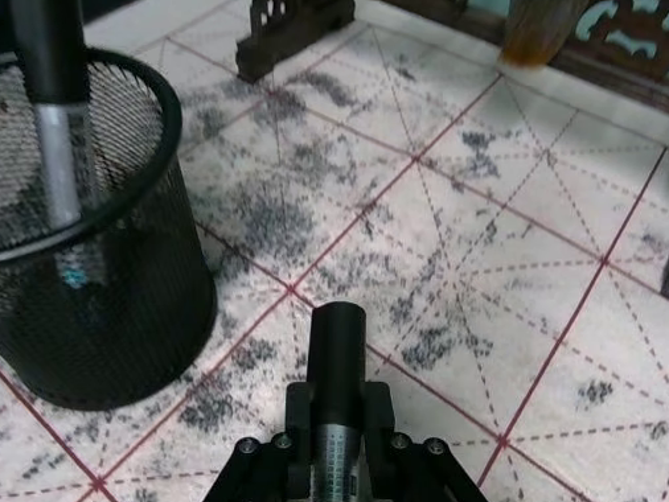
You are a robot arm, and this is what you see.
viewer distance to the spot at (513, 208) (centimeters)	25.1
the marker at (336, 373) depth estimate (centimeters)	15.7
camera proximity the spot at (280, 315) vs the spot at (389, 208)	spot at (280, 315)
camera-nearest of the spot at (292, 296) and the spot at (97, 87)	spot at (97, 87)
